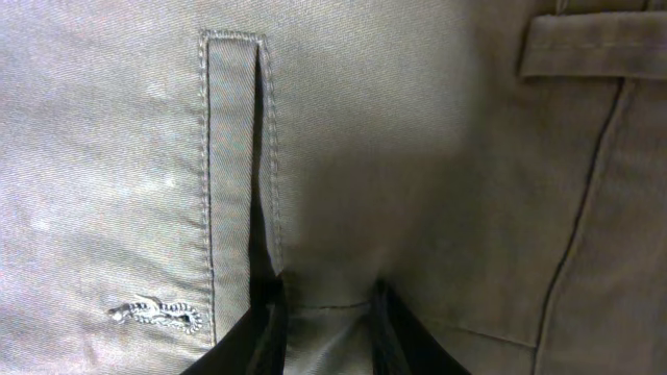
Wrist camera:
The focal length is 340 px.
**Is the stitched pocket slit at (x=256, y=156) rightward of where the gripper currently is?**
no

